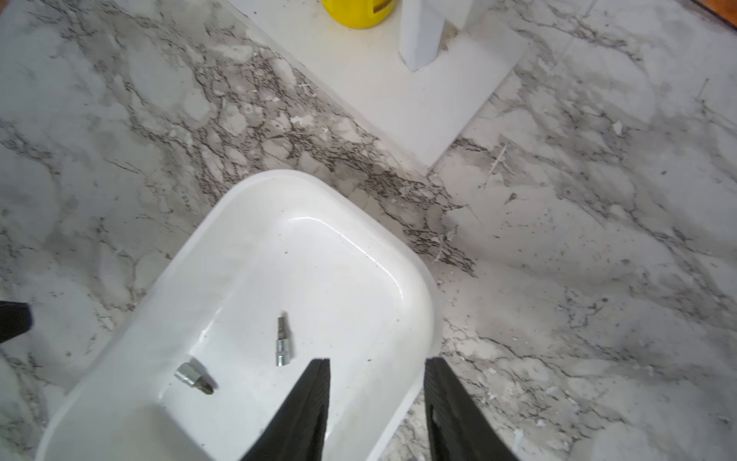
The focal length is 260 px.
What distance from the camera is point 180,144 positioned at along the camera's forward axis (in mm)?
243

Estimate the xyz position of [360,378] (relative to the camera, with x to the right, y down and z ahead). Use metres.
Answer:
(-0.008, 0.113, 0.209)

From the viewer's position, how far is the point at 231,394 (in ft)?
0.688

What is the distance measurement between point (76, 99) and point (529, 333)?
0.461 meters

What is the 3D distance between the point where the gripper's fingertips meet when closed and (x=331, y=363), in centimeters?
13.1

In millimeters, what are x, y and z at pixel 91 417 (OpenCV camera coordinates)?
(-184, 116, 170)

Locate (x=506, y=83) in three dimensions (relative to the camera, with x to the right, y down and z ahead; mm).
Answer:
(129, -128, 245)

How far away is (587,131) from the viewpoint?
0.236 m

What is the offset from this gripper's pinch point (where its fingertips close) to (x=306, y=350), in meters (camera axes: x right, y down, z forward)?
(-0.053, 0.043, 0.118)

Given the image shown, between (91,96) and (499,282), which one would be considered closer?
(499,282)

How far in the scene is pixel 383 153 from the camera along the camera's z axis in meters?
0.237

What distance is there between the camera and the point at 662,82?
0.243 meters

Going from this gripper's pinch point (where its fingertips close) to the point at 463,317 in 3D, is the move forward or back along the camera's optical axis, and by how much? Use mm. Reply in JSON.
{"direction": "forward", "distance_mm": 116}

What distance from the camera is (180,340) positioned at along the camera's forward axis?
212 millimetres

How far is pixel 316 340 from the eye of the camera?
0.214 meters

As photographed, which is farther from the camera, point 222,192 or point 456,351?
point 222,192

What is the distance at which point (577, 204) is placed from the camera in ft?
0.740

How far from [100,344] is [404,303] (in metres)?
0.259

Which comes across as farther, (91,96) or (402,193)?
(91,96)

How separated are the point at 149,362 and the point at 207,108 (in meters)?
0.209

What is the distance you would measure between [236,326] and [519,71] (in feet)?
1.105

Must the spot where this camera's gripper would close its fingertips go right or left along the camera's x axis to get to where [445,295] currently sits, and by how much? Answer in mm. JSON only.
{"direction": "right", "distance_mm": 62}

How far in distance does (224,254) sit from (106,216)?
132 mm

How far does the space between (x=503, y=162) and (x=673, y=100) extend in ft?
0.568

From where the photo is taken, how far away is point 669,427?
0.198m
